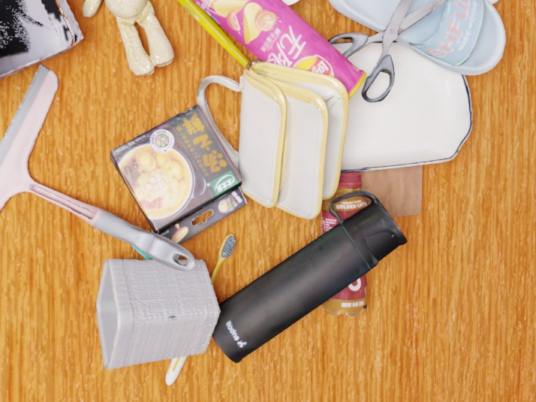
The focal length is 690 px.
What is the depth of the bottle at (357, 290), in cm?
85.6
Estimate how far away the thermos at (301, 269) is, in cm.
80.0
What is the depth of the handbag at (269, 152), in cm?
77.8
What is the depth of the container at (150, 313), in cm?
75.3
